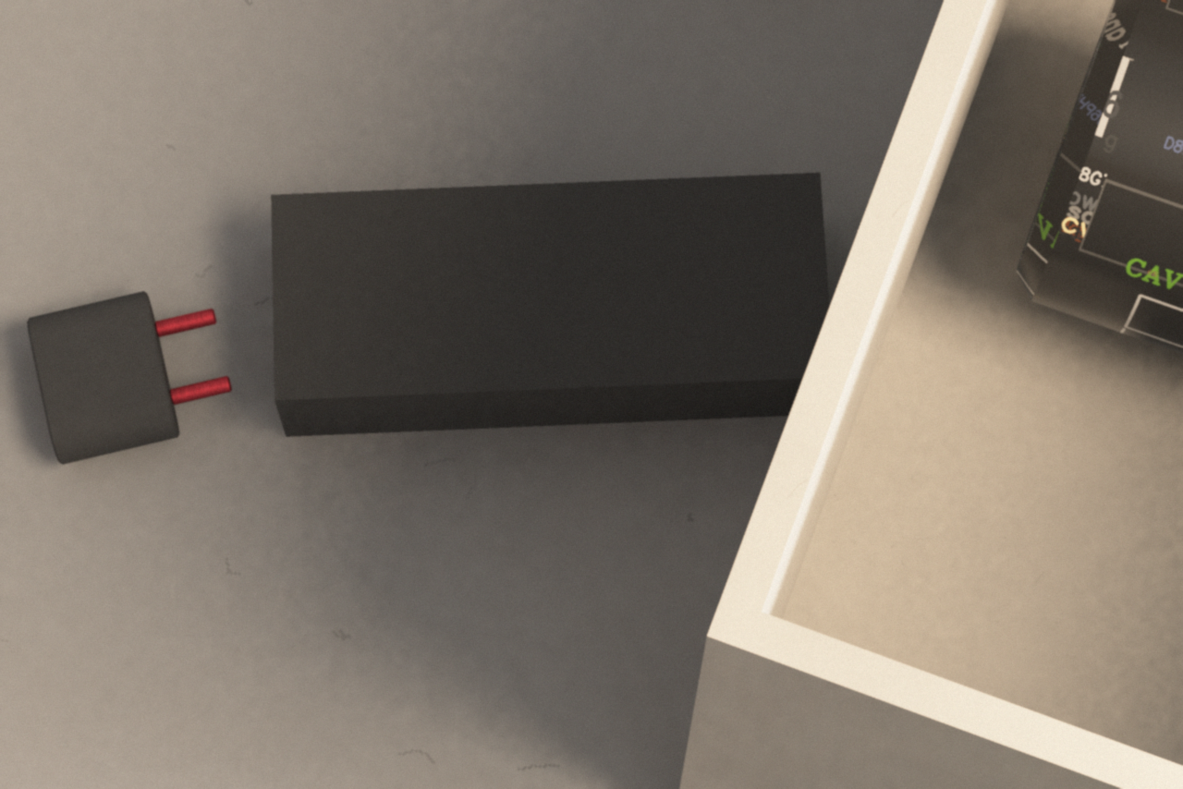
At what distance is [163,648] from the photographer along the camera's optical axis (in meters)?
0.83

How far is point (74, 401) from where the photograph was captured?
0.83 metres

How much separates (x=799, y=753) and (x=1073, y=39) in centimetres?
27.7

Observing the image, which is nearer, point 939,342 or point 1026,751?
point 1026,751

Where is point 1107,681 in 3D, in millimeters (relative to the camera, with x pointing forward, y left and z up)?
(822, -131, -73)

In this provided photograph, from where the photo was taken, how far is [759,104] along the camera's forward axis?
2.854 feet

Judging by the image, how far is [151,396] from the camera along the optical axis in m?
0.83

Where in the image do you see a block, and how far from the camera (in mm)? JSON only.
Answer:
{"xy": [545, 303], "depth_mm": 818}

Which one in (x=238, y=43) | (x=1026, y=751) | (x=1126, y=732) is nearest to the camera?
(x=1026, y=751)

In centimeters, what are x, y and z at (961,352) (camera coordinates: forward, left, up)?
(84.7, -9.7, 1.1)

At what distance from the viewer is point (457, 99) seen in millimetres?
870

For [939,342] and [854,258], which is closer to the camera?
[854,258]

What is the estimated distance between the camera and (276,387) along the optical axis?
0.81 m

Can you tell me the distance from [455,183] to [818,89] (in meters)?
0.10

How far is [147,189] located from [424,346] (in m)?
0.10

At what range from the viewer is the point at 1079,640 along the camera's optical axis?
2.705 feet

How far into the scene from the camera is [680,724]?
82.1 cm

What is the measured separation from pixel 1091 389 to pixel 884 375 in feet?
0.18
